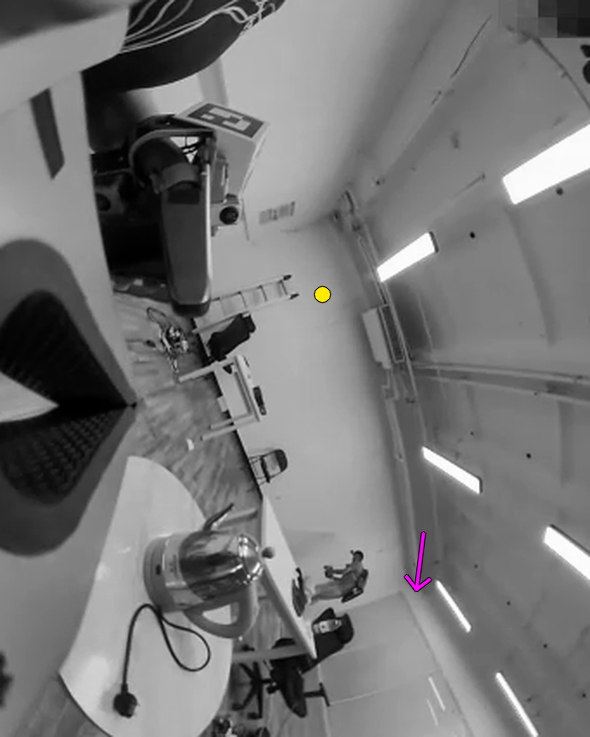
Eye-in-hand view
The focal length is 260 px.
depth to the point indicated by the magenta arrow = 4.81 metres
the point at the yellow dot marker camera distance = 4.60 metres
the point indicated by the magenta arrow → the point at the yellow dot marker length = 7.01 metres
